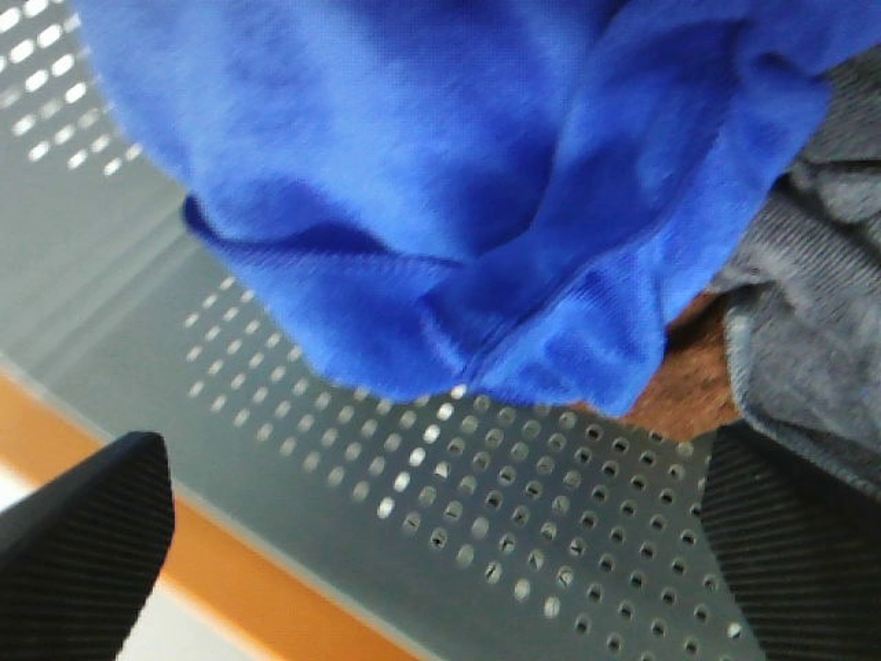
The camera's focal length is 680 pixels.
(1) In order to align with the dark grey cloth at (814, 302), should the arm translate left or right?
Solution: right
(2) Where's the grey perforated basket at (551, 539) relative to the claw, left or right?
Solution: right
(3) How far left/right, up/down and in/out from the fingertips is the royal-blue plush towel at (413, 179)? (Unit: centimeters) No need to be exact. Positive means right and up and forward.
Solution: [-1, 3, 10]
(4) How far is the grey perforated basket at (551, 539) beyond where the jaws currently end, along the gripper axis? (Unit: centimeters) No need to be exact.
Solution: 8
(5) Along the gripper's axis, how far is the dark grey cloth at (814, 302) ahead of the jaws? (Unit: centimeters) No need to be exact.
Solution: 6
